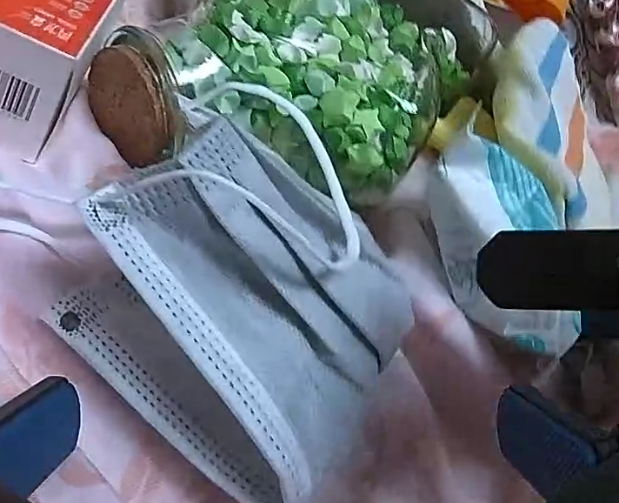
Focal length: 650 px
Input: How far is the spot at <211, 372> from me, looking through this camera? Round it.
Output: 14 centimeters
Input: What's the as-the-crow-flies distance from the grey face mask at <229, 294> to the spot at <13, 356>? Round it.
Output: 6 centimeters
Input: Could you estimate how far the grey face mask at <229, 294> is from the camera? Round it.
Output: 15 centimeters
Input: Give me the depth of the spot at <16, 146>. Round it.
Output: 19 centimeters
